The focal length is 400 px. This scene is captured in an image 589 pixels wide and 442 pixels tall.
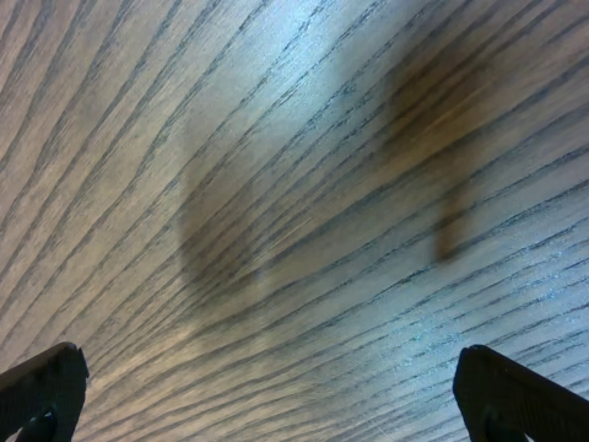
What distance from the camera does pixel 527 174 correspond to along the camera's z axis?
0.105 meters

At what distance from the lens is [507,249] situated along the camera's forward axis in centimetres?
11.4

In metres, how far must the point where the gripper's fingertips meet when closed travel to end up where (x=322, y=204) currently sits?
0.049

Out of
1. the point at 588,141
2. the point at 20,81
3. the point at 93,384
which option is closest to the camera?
the point at 588,141

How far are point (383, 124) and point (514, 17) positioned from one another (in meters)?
0.037

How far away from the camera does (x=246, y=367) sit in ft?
0.493

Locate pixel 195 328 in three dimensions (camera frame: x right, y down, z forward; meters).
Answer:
(-0.037, 0.041, 0.148)

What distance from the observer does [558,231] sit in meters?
0.109

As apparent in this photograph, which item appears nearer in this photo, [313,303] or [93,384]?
[313,303]

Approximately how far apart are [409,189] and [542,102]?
37 millimetres

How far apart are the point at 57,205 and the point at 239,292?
2.94 inches

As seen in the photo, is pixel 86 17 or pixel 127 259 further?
pixel 127 259

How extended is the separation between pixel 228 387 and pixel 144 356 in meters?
0.037

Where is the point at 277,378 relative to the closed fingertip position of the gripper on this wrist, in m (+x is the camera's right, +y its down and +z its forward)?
(0.000, 0.025, 0.054)

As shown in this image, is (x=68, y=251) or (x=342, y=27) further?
(x=68, y=251)

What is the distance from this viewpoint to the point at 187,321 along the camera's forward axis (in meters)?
0.148

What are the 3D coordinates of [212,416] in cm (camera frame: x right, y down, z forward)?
(-3.4, 8.2, 16.5)

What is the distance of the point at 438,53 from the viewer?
0.324 feet

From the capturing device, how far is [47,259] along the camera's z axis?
151 mm

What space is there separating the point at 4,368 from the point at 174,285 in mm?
117

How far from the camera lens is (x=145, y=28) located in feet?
0.362

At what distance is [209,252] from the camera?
0.134 m

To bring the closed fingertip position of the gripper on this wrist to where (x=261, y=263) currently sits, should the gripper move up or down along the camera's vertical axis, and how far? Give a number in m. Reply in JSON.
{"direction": "up", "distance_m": 0.020}

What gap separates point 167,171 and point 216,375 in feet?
0.271

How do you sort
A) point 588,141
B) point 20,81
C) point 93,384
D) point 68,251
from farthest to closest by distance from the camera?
point 93,384 > point 68,251 > point 20,81 > point 588,141

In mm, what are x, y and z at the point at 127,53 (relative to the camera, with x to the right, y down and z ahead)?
(-50, -49, 114)

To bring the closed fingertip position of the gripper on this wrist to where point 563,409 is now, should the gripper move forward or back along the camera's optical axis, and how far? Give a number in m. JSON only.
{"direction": "back", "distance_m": 0.029}
